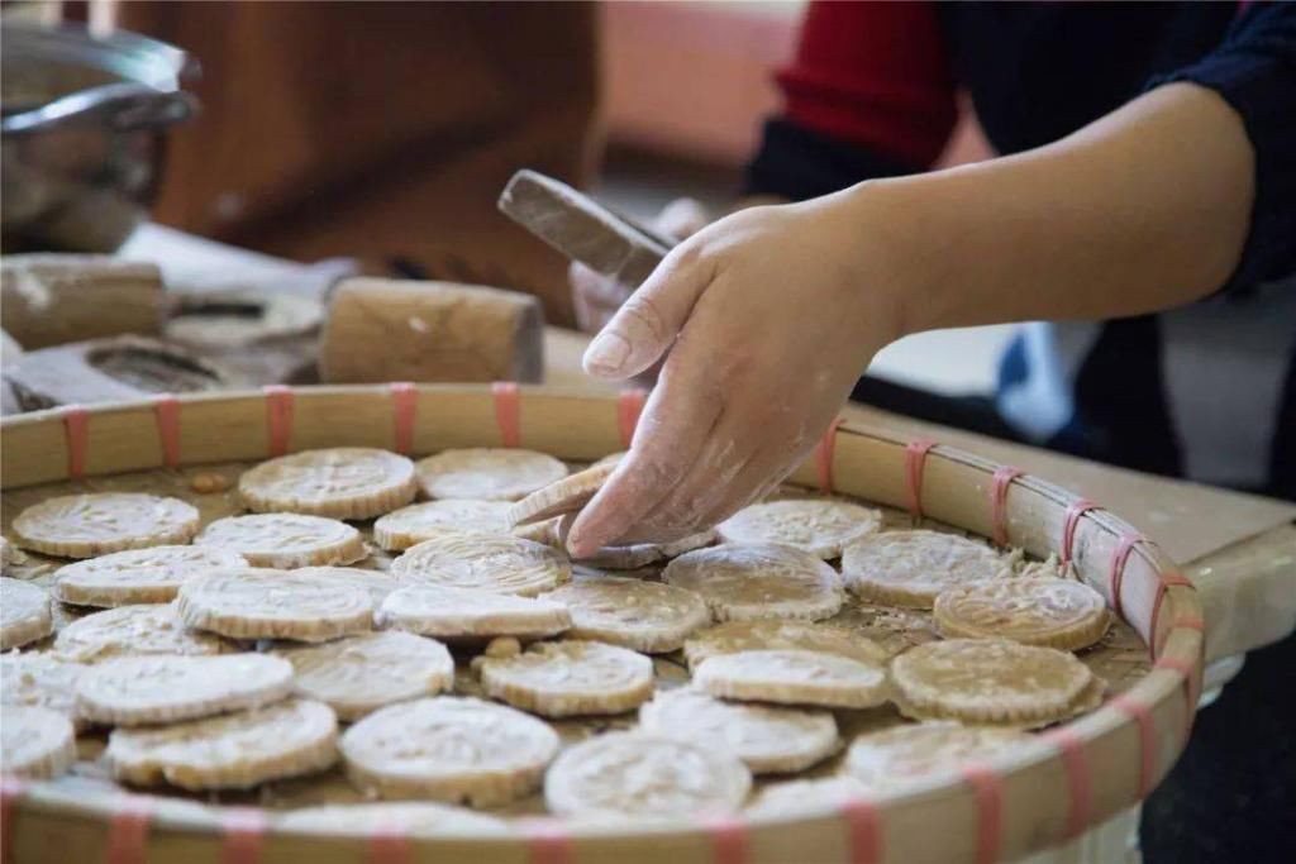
The larger object between the round rice cake seen at (228, 748) and the wooden roller seen at (430, 332) turns out to be the wooden roller.
By my estimate, the wooden roller seen at (430, 332) is 105.6 centimeters from the camera.
Relative to the camera, the round rice cake seen at (228, 748) sits at a depth of 69.2 centimeters.
